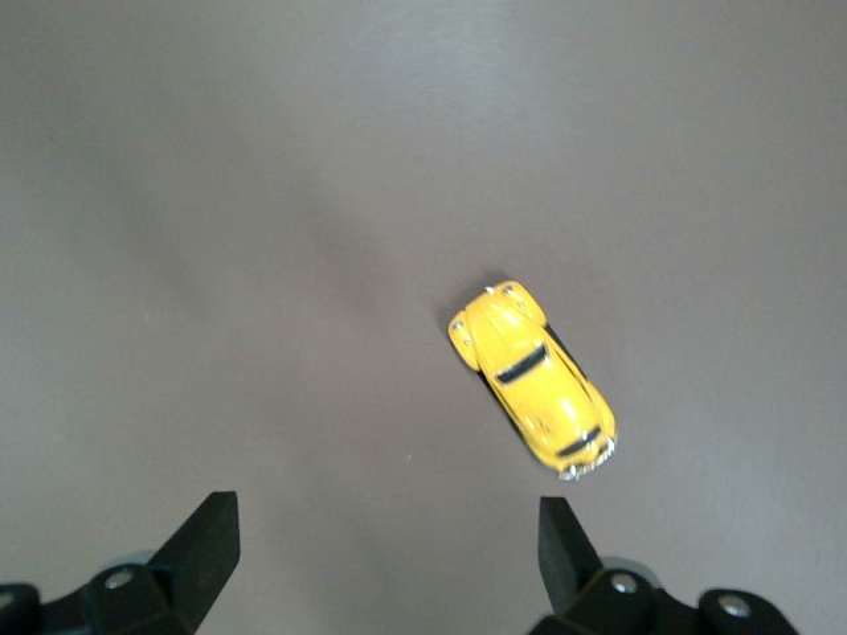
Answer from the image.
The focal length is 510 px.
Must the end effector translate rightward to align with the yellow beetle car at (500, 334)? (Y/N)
Y
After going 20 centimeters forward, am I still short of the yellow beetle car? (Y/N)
N
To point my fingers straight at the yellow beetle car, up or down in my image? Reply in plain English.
Move the hand up.
